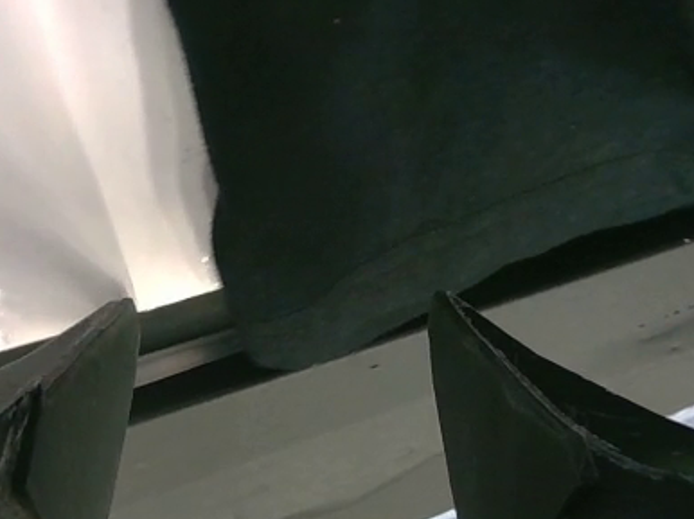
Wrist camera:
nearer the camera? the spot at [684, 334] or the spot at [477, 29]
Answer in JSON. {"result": "spot at [477, 29]"}
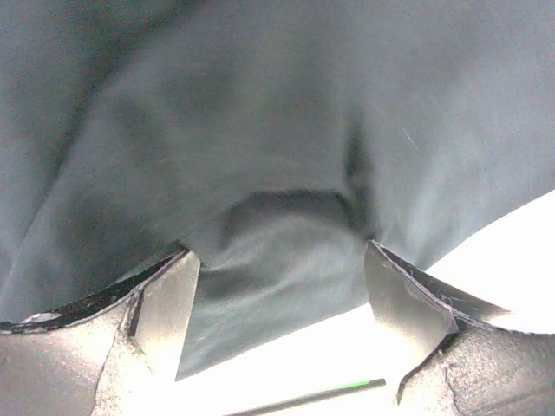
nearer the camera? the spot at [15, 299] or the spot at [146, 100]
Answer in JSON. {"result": "spot at [146, 100]"}
